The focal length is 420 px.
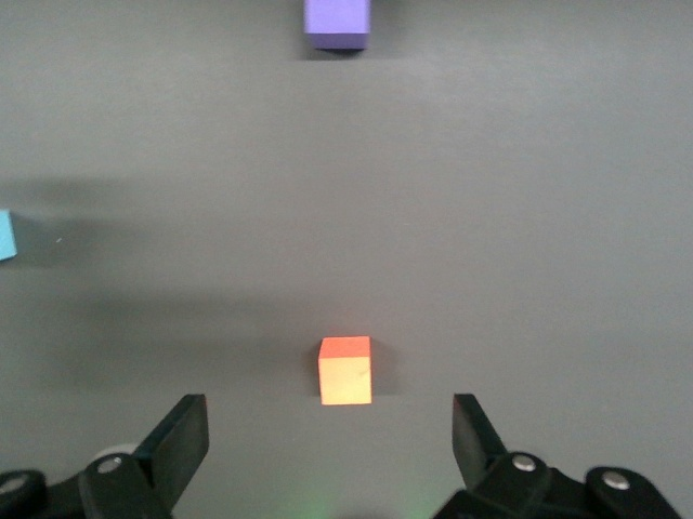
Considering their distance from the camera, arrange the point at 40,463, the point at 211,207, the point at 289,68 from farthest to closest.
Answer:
the point at 40,463
the point at 211,207
the point at 289,68

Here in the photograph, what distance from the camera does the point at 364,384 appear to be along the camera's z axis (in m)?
0.511

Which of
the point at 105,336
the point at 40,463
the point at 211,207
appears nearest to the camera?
the point at 211,207

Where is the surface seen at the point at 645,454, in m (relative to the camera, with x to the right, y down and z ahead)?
(0.420, 0.275, 0.589)

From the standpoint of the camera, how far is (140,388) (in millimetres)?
583

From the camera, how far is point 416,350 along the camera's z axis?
0.561 meters

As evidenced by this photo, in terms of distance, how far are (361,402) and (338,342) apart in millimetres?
81

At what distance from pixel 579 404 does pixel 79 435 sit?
2.340 ft

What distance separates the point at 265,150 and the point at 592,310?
1.525 feet

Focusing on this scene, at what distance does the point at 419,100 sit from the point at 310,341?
0.333 metres

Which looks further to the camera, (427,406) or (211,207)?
(427,406)

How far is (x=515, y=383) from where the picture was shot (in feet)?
1.864

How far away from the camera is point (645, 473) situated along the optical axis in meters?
0.596

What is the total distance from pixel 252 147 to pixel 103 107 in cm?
18.6

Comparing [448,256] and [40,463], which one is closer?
[448,256]

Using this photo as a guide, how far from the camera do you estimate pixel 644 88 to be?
48.1cm

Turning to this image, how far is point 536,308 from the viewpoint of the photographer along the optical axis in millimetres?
544

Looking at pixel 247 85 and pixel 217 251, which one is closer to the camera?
pixel 247 85

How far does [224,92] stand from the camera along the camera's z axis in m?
0.493

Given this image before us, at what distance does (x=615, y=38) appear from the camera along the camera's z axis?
0.470m

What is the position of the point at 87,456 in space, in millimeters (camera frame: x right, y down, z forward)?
(-386, 289, 611)

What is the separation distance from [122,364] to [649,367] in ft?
2.353

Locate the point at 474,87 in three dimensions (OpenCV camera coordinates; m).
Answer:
(0.146, -0.203, 0.486)
